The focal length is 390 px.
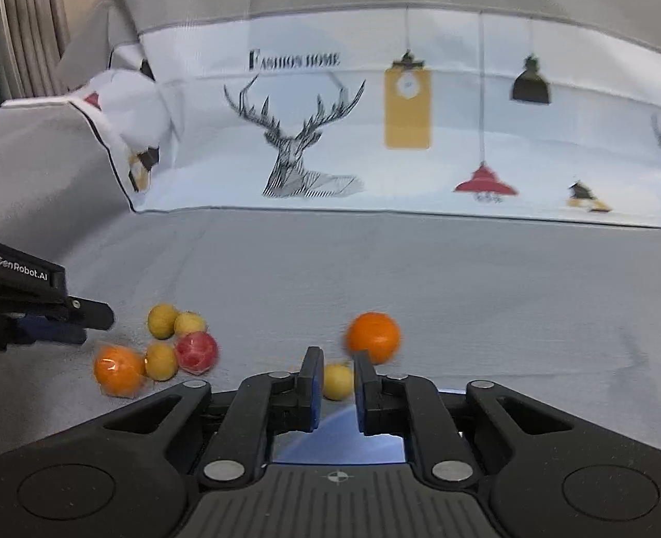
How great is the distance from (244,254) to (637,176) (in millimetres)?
538

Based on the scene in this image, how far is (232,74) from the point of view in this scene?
0.484 metres

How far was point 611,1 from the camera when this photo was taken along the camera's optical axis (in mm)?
328

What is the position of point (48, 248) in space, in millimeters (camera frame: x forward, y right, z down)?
(340, -305, -22)

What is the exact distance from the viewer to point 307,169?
499mm

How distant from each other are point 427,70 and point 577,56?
21.3cm

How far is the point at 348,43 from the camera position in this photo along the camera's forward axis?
17.94 inches

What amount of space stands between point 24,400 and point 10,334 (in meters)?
0.094

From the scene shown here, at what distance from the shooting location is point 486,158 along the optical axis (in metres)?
0.462

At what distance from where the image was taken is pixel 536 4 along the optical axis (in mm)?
367

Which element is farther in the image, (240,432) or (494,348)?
(494,348)

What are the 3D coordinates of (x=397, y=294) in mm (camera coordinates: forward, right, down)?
(324, 56, 22)

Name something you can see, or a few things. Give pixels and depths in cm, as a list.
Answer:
- yellow fruit [338, 381]: 24.8 cm

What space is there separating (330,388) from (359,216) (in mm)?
222

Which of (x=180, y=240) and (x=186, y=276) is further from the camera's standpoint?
(x=180, y=240)

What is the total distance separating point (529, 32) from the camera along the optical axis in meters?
0.388

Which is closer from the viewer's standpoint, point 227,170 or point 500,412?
point 500,412

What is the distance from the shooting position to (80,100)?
37.4 cm
